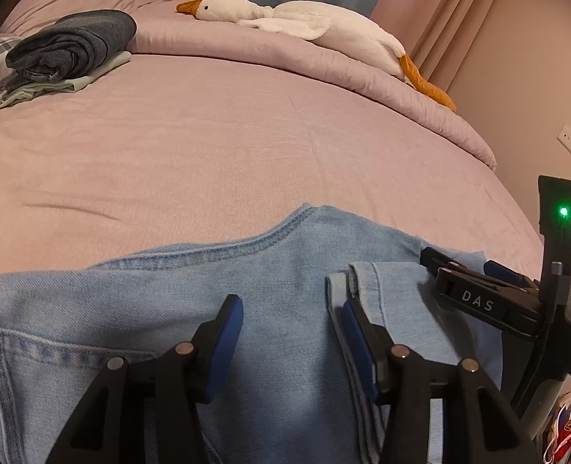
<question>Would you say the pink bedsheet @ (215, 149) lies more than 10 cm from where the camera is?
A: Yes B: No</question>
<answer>A</answer>
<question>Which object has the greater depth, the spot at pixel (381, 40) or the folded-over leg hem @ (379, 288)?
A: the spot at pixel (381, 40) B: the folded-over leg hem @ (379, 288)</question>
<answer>A</answer>
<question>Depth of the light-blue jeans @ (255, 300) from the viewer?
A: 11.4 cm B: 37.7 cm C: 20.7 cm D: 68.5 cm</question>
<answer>A</answer>
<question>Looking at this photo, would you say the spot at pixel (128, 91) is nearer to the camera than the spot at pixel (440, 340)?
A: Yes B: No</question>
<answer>B</answer>
